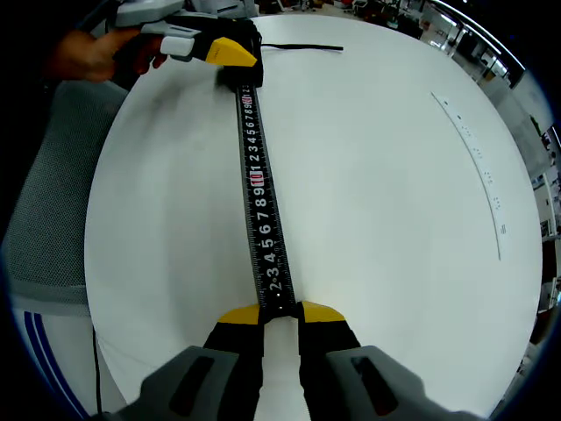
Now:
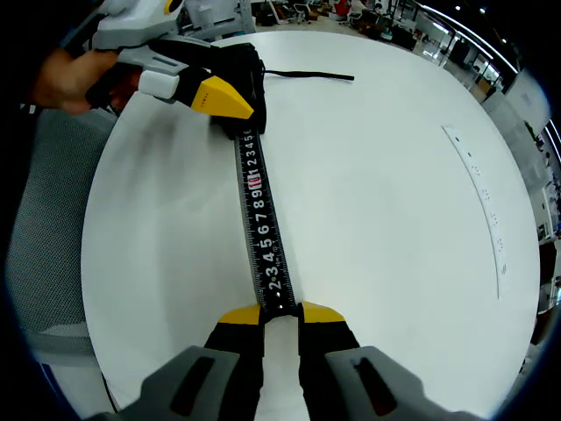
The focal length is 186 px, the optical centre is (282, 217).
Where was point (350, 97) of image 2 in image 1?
[340, 64]
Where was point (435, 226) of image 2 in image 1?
[424, 167]
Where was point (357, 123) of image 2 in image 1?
[345, 82]
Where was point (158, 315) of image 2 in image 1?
[154, 244]
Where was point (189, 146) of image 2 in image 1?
[196, 103]
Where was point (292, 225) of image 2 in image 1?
[283, 152]
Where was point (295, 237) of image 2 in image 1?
[286, 161]
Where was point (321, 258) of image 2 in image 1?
[309, 178]
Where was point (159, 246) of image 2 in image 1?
[163, 181]
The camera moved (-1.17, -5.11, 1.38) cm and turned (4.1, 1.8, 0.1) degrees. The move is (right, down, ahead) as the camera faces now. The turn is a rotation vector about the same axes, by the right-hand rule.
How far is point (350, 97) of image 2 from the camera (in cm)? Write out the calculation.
Match in image 1: (340, 64)
Lens distortion: too large to triangulate
Depth ≈ 19.8 cm
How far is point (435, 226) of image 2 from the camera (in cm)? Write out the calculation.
Match in image 1: (424, 167)
Lens distortion: too large to triangulate
Depth ≈ 14.1 cm
